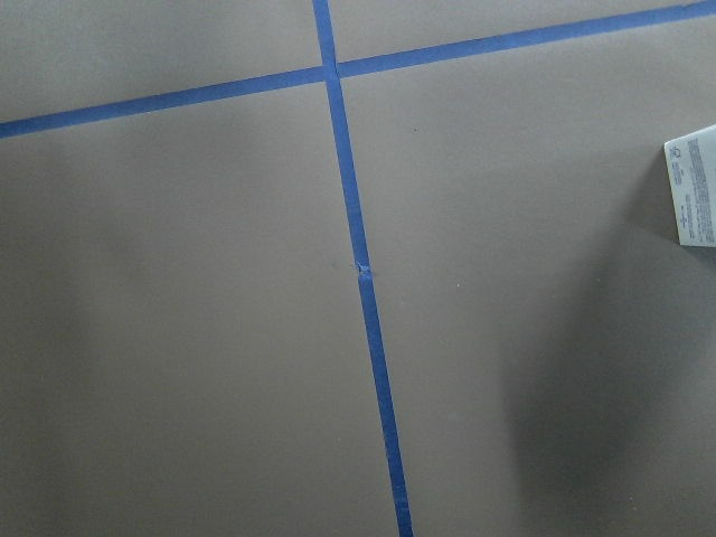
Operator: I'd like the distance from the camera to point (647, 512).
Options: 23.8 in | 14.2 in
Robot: 14.2 in
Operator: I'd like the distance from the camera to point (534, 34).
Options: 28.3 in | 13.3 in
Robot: 13.3 in
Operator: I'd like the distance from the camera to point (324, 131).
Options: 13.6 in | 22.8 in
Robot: 13.6 in
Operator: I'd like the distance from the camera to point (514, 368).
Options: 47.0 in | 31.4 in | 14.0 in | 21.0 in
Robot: 14.0 in
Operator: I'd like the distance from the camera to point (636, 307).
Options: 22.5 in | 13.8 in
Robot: 13.8 in
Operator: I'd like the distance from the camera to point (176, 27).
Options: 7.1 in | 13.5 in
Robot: 13.5 in
